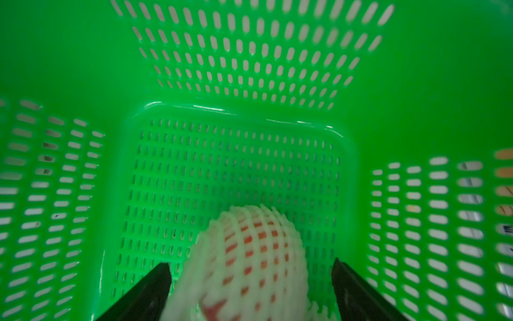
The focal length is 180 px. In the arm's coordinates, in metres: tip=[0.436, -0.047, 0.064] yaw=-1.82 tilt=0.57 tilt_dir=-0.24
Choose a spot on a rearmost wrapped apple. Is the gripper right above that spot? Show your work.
Rearmost wrapped apple: at (249, 244)
Spot straight below the gripper: (252, 270)
Gap right in the picture ≈ -0.002 m
Gap up in the picture ≈ 0.011 m
Picture right, in the arm's axes = (cos(yaw), sin(yaw)) = (cos(-1.82), sin(-1.82)) = (-0.247, -0.969)
Picture up, in the arm's axes = (-sin(yaw), cos(yaw)) = (0.969, -0.247)
Move = gap right · picture right + gap up · picture up = -0.002 · (-0.247, -0.969) + 0.011 · (0.969, -0.247) = (0.011, -0.001) m
Goal = tip + move = (0.436, -0.047) + (0.011, -0.001) = (0.447, -0.048) m
Distance to move = √(0.011² + (-0.001)²) = 0.011 m
Lined up (within 0.02 m)? 0.011 < 0.02, so yes
